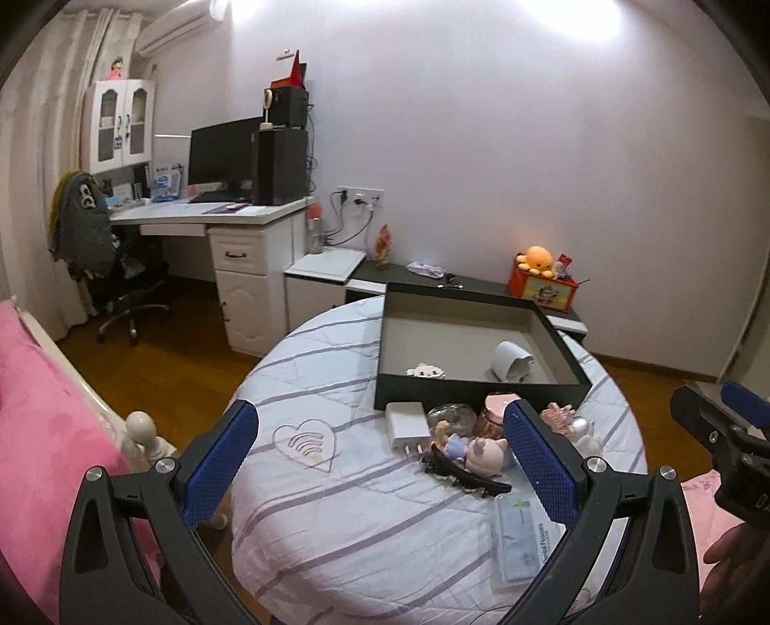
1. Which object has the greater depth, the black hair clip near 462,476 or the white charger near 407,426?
the white charger
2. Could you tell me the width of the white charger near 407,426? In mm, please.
42 mm
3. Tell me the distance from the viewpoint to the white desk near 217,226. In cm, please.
109 cm
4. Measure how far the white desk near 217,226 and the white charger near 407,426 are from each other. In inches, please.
47 in
